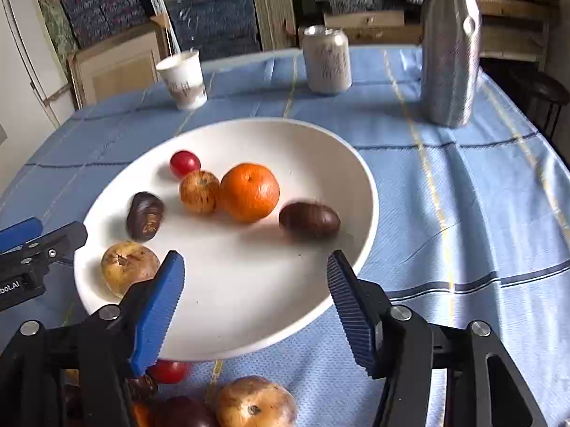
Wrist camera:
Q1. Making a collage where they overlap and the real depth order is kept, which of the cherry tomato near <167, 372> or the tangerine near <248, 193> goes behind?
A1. The tangerine

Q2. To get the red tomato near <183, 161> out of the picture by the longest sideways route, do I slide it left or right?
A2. Right

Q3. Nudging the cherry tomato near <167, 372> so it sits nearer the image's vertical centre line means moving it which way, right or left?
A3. Right

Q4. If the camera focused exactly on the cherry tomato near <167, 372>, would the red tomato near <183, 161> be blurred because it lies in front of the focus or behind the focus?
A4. Behind the focus

